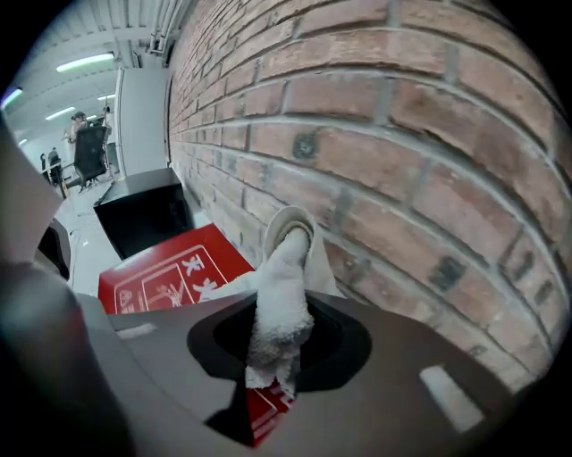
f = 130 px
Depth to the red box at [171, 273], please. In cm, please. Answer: Looking through the camera, the red box at [171, 273] is about 12.0 centimeters away.
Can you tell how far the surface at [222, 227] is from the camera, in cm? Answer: The z-distance from the camera to the surface at [222, 227] is 43.1 centimeters.
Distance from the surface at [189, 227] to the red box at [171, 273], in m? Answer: The segment joining the red box at [171, 273] and the surface at [189, 227] has a length of 0.589 meters.
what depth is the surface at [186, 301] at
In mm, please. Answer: From where the picture was taken, the surface at [186, 301] is about 101 millimeters away.
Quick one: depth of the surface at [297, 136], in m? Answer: The range from the camera to the surface at [297, 136] is 0.148 meters.
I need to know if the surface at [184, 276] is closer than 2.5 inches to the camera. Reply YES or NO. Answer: NO
